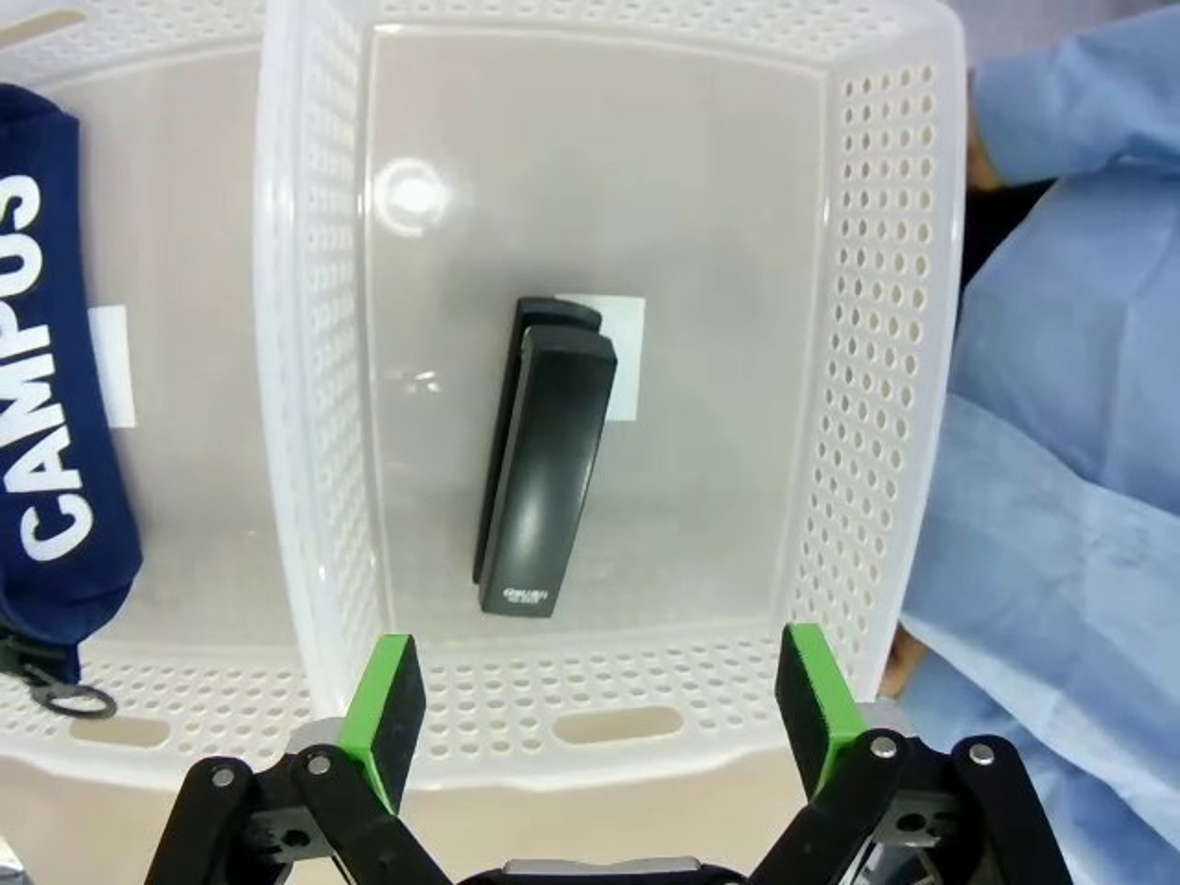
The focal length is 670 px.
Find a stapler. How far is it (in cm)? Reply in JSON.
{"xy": [544, 463], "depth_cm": 21.8}
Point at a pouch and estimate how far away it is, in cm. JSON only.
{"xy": [58, 424], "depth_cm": 20.2}
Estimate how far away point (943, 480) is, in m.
0.356
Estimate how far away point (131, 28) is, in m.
0.158
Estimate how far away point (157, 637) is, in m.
0.258
